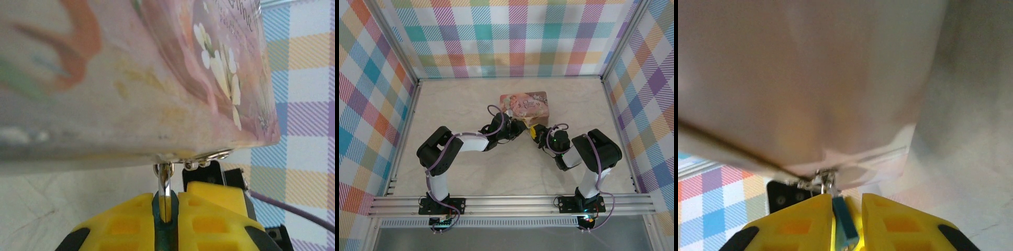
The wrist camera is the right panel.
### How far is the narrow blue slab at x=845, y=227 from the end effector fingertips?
Around 19 mm to the narrow blue slab at x=845, y=227.

